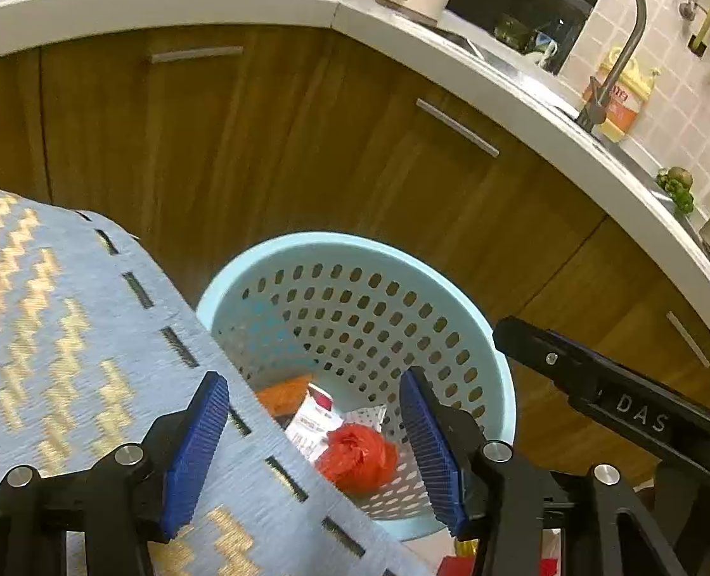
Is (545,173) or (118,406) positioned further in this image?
(545,173)

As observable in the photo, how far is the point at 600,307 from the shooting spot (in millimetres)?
521

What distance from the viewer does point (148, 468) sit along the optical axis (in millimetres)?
68

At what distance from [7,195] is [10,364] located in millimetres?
125

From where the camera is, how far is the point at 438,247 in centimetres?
64.6

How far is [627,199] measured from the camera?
0.421 meters

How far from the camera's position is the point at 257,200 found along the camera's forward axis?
777 mm

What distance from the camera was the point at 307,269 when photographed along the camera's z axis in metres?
0.374

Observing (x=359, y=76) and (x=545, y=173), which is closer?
(x=545, y=173)

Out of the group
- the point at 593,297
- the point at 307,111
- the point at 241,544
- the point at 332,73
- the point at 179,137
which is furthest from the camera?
the point at 307,111

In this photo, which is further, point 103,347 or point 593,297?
point 593,297

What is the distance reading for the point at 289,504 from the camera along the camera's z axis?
0.496 feet

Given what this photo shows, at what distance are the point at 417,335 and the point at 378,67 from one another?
41.6 cm

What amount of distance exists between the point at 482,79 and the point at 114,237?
48.5 cm

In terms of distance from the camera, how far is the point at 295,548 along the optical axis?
137 mm

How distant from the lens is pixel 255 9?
396 mm

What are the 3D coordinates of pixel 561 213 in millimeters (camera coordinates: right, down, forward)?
(301, -105, 499)

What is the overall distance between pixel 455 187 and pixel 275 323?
0.355 m

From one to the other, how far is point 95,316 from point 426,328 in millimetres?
319

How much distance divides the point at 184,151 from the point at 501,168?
463 millimetres

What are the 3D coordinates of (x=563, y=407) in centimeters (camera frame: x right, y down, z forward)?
(39.7, 22.3, 63.6)

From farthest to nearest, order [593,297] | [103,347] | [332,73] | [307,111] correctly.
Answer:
1. [307,111]
2. [332,73]
3. [593,297]
4. [103,347]

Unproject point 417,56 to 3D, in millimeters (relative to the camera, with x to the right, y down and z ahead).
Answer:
(98, -334, 490)
